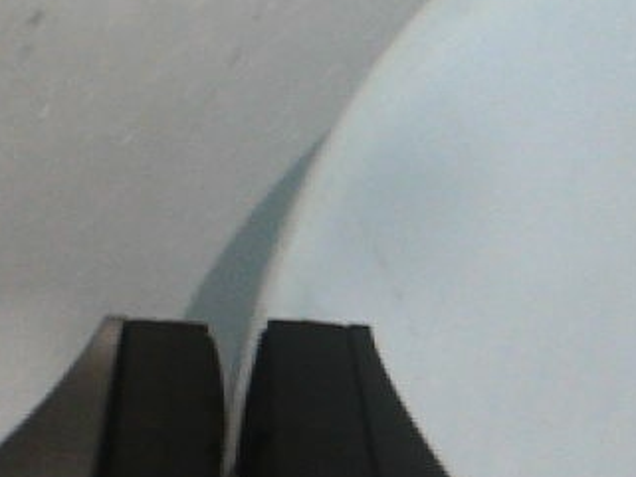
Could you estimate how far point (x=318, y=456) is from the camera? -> 91 millimeters
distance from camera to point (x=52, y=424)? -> 91 millimeters
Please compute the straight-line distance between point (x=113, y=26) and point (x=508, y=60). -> 59 millimeters
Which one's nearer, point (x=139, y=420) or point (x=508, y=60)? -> Point (x=139, y=420)
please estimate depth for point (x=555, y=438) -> 160 millimeters
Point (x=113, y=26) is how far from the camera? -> 135 millimeters
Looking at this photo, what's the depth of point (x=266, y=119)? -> 143 millimeters
